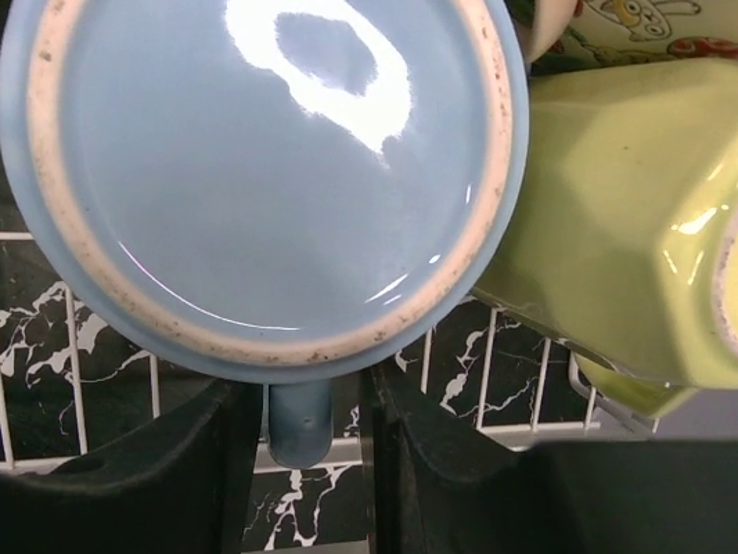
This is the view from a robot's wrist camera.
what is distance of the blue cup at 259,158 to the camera 9.4 centimetres
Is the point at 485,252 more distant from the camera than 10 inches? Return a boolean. false
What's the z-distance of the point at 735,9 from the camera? 11.8 centimetres
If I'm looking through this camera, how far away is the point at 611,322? 12.0 centimetres
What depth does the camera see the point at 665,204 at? 10.6 centimetres
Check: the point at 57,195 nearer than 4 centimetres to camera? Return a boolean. false
